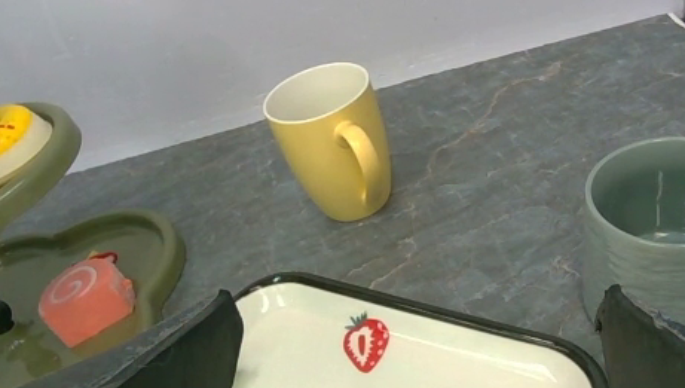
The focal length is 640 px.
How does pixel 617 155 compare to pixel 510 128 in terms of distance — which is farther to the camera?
pixel 510 128

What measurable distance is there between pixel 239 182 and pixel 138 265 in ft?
0.385

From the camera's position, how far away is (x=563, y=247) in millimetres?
417

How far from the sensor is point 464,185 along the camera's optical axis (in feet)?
1.643

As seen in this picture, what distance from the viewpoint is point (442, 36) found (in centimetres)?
66.2

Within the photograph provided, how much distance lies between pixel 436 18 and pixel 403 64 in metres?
0.059

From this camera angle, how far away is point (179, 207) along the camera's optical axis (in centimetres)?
60.4

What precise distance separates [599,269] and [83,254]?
439mm

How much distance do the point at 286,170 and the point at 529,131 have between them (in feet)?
0.725

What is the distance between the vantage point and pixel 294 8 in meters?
0.650

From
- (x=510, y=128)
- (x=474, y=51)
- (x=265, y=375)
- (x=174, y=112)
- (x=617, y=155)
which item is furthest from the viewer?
(x=174, y=112)

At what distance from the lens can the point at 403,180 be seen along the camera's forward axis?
530 mm

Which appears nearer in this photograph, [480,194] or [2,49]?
[480,194]

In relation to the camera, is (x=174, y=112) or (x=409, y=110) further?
(x=174, y=112)

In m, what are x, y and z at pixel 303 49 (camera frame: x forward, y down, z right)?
(0.674, -0.146, -0.036)

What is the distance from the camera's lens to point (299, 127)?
1.462 ft

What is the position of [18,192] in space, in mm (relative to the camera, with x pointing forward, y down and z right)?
(405, 0, -189)

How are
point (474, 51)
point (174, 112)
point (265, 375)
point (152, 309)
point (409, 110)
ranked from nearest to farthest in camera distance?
point (265, 375) → point (152, 309) → point (409, 110) → point (474, 51) → point (174, 112)

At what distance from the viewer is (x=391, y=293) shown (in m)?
0.435

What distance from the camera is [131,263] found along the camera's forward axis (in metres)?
0.554

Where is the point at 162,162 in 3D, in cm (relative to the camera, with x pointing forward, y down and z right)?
(68.1, -3.0, -17.9)

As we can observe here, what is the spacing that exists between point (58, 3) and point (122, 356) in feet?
2.052

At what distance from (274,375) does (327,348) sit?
0.037 meters
